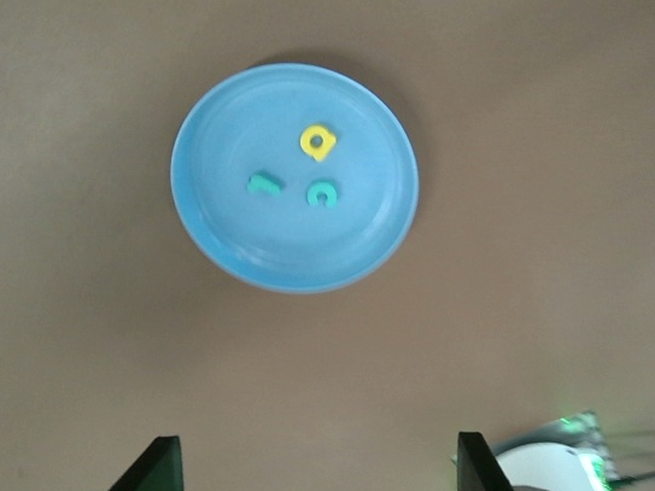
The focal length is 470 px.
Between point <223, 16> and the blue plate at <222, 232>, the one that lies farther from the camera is the blue plate at <222, 232>.
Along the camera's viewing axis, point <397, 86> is 36cm out.
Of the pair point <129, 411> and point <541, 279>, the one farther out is point <129, 411>.
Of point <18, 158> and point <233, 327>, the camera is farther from point <233, 327>.
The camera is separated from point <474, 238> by 43cm.
